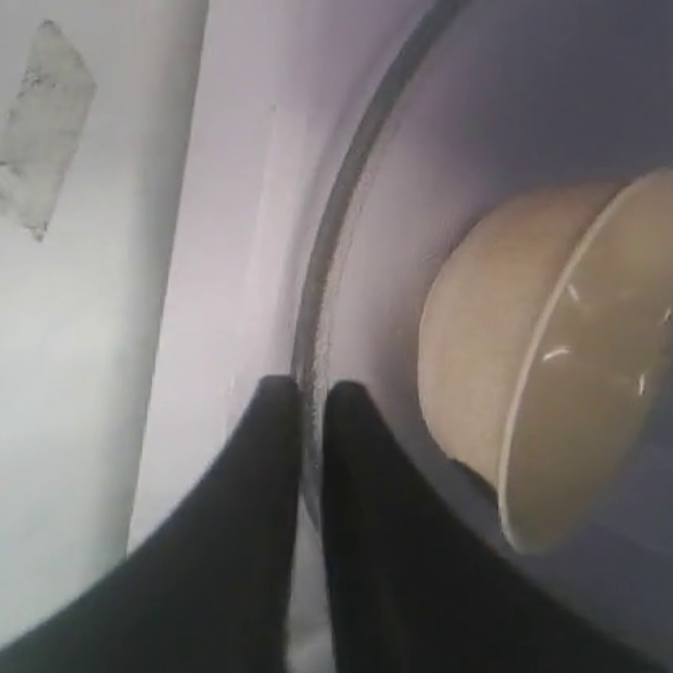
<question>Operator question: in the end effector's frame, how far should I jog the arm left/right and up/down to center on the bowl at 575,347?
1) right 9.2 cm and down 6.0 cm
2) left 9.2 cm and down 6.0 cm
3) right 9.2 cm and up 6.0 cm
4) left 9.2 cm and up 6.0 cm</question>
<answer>1</answer>
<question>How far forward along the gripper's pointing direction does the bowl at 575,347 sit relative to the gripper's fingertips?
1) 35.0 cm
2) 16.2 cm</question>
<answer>2</answer>
